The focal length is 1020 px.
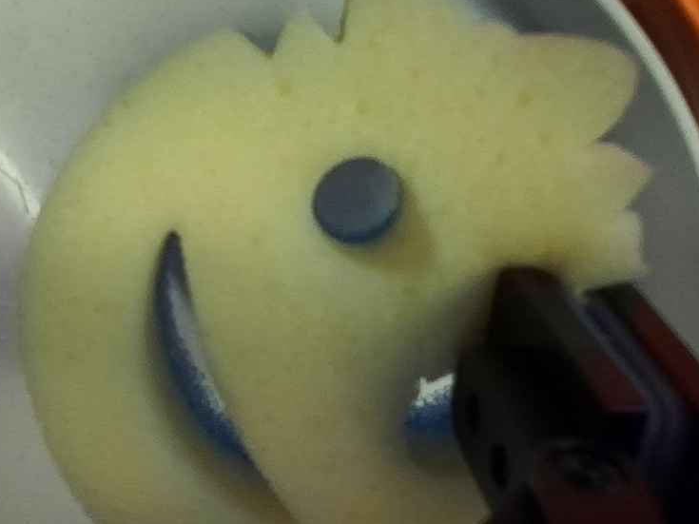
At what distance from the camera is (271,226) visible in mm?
160

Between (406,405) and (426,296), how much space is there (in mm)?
18

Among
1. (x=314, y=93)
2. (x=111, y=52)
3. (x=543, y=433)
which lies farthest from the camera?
(x=111, y=52)

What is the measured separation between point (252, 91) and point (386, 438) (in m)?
0.06

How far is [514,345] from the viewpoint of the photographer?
0.495ft

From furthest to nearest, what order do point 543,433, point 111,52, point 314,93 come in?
point 111,52 > point 314,93 > point 543,433

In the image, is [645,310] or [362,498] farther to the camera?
[362,498]

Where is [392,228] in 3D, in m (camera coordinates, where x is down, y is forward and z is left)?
(-0.005, 0.161, -0.006)

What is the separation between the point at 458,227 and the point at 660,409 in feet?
0.15

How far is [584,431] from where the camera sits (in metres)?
0.13

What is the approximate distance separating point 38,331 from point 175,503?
37mm

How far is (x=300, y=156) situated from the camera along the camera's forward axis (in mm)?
160

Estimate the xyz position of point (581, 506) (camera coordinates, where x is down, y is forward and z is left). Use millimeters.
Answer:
(26, 110, -24)

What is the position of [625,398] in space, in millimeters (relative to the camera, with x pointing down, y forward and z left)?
(16, 125, -31)

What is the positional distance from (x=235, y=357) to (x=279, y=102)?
4.1cm

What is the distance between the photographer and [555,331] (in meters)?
0.14

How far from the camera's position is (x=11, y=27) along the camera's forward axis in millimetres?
202

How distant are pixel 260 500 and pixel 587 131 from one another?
0.253 ft

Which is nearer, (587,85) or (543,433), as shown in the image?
(543,433)

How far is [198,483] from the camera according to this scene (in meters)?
0.17

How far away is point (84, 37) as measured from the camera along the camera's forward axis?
0.676ft

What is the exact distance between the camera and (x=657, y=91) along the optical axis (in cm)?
20.2

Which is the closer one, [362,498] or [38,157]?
[362,498]
